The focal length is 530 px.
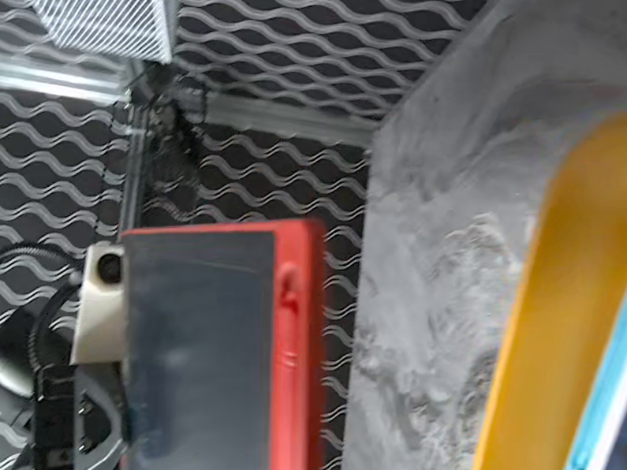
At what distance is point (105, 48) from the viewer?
491 mm

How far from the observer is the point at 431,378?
22.34 inches

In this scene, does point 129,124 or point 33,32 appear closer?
point 33,32

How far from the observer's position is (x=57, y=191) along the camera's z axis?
0.86 m

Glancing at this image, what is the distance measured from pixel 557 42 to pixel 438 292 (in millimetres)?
253

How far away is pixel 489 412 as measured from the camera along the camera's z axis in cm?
30.8

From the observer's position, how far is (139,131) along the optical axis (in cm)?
86.8

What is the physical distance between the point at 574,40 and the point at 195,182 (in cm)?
62.5

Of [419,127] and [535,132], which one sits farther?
[419,127]

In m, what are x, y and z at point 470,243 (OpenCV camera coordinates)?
(0.151, 0.010, 0.531)

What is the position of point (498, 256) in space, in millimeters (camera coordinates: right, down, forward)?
(158, 20, 472)

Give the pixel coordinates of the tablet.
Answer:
(225, 425)

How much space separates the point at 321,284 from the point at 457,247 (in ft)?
1.55

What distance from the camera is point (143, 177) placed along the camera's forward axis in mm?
859

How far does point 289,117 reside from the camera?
0.92 metres

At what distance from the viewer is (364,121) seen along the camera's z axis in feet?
3.04

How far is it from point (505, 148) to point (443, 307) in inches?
6.55

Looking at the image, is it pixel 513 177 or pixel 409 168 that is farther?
pixel 409 168
